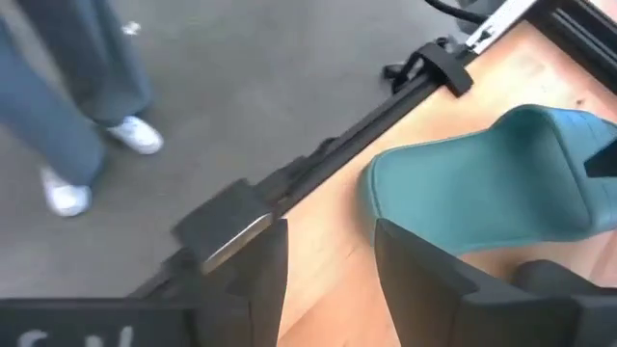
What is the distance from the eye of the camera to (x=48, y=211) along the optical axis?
101.3cm

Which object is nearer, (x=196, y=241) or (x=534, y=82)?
(x=196, y=241)

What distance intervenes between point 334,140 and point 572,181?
0.578 feet

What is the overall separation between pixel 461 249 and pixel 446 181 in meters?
0.050

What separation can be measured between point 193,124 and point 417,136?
3.645 ft

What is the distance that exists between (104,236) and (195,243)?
1.066 m

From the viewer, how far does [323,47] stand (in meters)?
1.511

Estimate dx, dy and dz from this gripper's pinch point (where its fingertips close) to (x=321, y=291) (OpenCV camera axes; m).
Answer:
(0.000, 0.059, 0.098)

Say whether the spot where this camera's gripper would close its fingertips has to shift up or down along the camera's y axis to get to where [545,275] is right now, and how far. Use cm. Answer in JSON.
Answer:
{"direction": "down", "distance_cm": 5.0}

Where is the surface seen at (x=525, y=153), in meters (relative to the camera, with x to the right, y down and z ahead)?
(0.173, -0.018, 0.244)

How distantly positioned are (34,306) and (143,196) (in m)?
1.189

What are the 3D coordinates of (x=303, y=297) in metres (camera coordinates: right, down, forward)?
(-0.002, 0.080, 0.204)

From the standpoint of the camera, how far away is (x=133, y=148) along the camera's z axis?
1.135 m

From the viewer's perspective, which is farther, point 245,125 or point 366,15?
point 366,15

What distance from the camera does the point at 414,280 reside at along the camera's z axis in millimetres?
76

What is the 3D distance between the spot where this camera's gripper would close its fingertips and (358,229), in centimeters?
12.6

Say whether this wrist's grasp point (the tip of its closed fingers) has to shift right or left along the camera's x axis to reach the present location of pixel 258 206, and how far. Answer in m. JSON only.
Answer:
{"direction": "left", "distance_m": 0.036}

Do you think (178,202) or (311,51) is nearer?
(178,202)

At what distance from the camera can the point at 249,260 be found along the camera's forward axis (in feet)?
0.238

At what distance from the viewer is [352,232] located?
228 mm

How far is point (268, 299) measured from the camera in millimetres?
69

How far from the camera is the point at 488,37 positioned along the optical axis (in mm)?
330

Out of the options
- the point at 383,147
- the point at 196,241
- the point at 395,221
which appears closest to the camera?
the point at 196,241

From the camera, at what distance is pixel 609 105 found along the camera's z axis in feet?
1.127

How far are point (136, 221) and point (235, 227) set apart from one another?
105.4cm

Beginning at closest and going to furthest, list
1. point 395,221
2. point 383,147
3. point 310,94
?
point 395,221
point 383,147
point 310,94

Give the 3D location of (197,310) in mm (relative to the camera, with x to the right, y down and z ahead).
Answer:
(-12, 15, 34)
